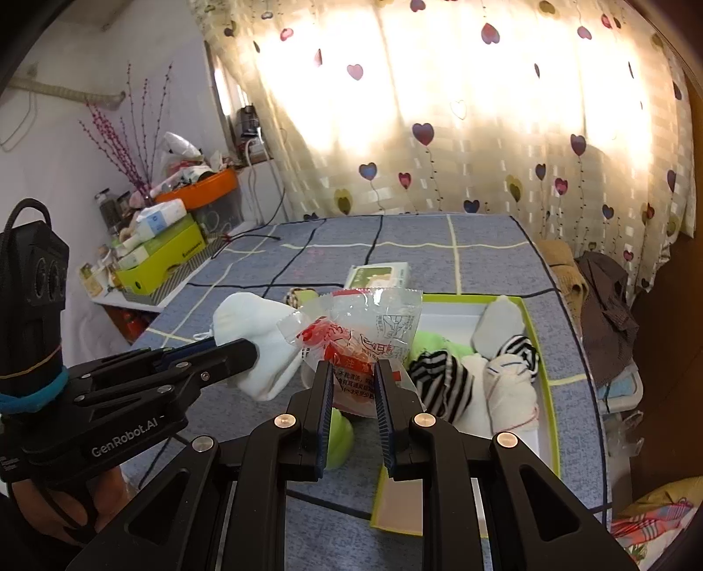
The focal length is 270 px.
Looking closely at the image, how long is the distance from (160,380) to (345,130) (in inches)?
27.47

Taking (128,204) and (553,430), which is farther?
(128,204)

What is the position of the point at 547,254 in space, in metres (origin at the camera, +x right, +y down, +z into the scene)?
(0.479, -0.108, 0.524)

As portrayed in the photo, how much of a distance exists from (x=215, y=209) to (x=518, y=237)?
0.880 metres

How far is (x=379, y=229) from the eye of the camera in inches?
23.96

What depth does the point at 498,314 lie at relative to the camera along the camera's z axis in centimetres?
28.1

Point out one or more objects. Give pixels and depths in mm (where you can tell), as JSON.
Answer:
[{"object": "clear crinkled packet", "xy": [365, 334]}, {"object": "striped sock", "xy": [440, 378], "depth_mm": 236}]

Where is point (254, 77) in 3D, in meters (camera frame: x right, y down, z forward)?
(-0.252, -0.581, 0.501)

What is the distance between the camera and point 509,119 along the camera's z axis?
473 millimetres

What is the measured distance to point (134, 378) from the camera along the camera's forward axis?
0.408 ft

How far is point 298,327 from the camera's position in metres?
0.142

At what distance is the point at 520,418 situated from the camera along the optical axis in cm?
17.9

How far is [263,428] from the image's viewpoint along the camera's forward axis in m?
0.074

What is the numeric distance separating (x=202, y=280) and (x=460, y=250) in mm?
574

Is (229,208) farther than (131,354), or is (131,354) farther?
(229,208)

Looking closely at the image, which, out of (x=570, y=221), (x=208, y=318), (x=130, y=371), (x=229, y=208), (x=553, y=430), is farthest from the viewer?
(x=229, y=208)

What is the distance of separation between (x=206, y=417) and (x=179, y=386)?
0.788 ft

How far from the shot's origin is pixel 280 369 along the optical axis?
0.158m
